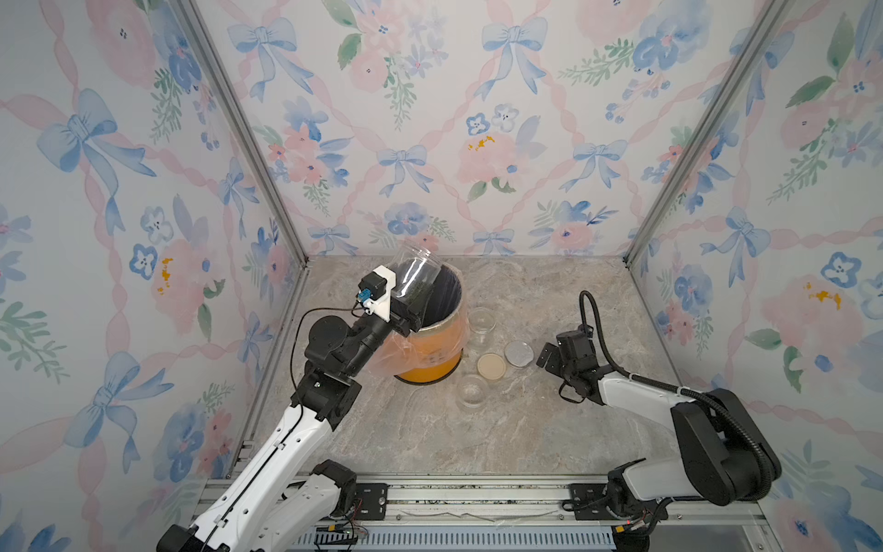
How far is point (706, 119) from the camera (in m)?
0.870
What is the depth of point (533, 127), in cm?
92.2
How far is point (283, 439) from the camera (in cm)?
46.8
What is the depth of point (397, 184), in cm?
105.0
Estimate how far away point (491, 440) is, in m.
0.845
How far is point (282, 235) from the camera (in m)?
1.143
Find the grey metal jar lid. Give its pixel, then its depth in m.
(518, 354), 0.990 m
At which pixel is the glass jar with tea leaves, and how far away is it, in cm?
(482, 321), 94.2 cm
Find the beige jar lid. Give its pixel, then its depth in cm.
(491, 366), 95.4 cm
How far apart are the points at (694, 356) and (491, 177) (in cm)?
76.4
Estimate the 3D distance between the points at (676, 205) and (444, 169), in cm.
70.7
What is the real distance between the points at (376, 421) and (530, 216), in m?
0.786
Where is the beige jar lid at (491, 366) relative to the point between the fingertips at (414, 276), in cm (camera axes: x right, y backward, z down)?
18.3, -31.8, 23.5
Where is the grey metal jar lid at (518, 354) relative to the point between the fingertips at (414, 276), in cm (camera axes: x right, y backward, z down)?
26.7, -35.3, 20.6
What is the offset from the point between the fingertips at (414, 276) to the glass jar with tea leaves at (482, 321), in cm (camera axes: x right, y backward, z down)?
15.7, -30.5, 10.8
